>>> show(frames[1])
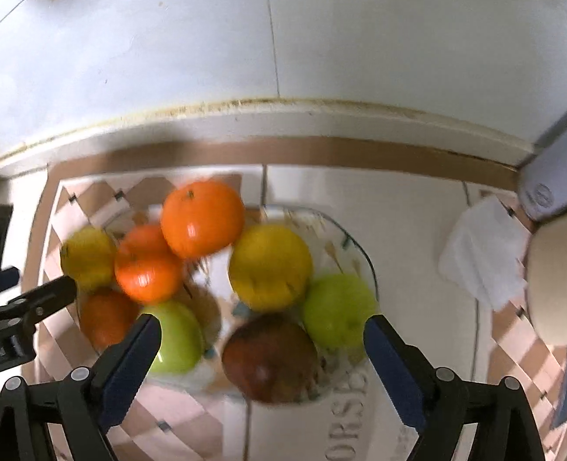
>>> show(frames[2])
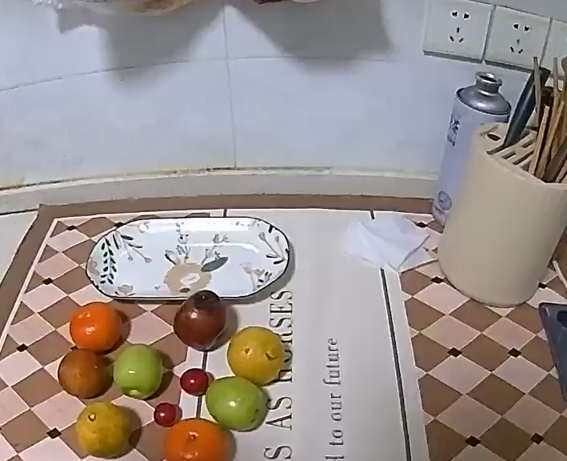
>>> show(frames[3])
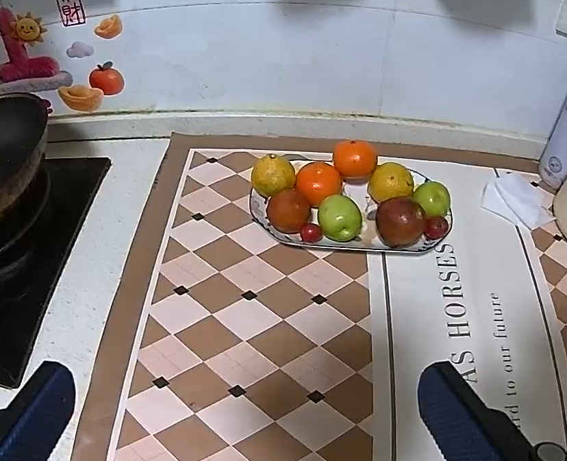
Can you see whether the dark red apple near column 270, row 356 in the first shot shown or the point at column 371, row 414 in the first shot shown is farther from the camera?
the point at column 371, row 414 in the first shot shown
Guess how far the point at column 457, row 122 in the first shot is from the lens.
approx. 23.3 cm
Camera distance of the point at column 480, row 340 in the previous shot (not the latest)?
approx. 58.9 cm
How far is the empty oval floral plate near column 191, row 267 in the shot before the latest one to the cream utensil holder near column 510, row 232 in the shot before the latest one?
approx. 42.0 cm
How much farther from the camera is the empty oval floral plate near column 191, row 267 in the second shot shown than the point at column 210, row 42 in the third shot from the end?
50.6 cm
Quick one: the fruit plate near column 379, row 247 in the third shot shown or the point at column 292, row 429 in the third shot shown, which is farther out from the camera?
the fruit plate near column 379, row 247 in the third shot shown
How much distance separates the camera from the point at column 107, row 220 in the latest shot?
approx. 57.7 cm
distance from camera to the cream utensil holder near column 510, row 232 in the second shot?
approx. 55.8 cm
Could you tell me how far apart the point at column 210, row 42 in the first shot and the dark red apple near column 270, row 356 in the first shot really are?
approx. 23.2 cm
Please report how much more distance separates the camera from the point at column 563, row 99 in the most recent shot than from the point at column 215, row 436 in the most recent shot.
approx. 20.4 cm
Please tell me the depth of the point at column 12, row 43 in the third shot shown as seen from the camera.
approx. 55.1 cm
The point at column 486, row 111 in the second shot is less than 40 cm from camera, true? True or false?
false
